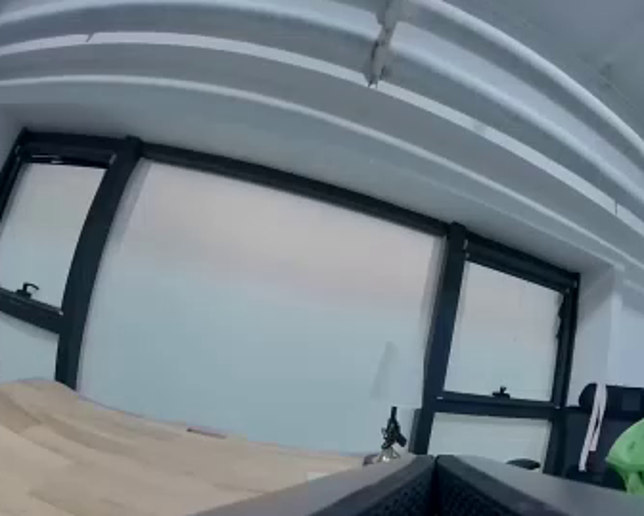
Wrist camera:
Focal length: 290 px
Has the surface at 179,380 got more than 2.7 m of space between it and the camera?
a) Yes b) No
b
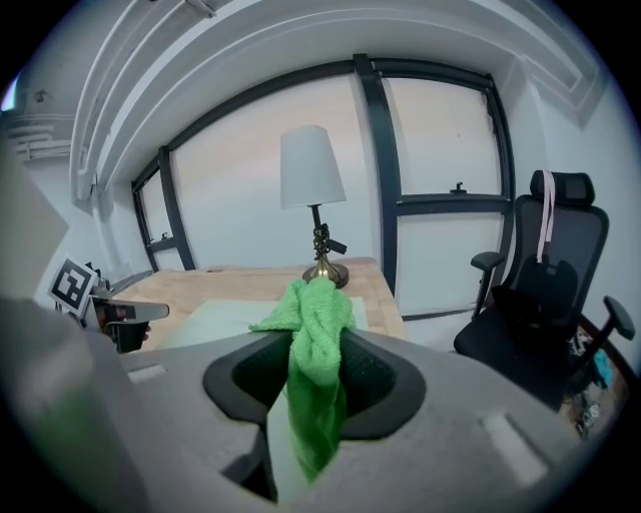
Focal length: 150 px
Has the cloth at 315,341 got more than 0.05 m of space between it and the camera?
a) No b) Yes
b
